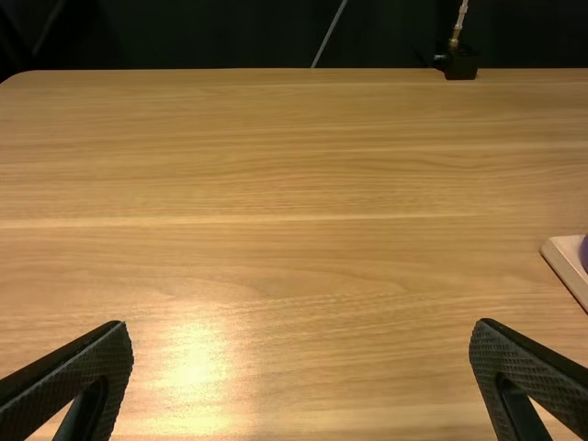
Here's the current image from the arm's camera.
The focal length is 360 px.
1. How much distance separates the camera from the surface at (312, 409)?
Roughly 19.7 cm
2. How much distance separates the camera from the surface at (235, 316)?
Roughly 24.0 cm
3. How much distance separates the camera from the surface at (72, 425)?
Roughly 6.4 cm
